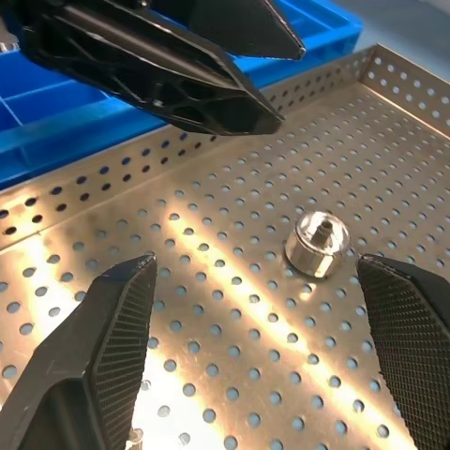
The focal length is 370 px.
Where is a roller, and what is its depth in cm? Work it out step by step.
Location: (317, 242)
Edges: (301, 275), (332, 215)
Size in pixels = sqrt((332 - 301)**2 + (275 - 215)**2) = 68 px
Physical size ~ 4.3 cm
Distance from the camera = focal length * physical size / size in pixels = 370 * 4.3 / 68 = 23.4 cm
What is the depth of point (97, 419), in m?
0.062
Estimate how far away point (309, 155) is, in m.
0.313
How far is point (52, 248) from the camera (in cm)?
22.2
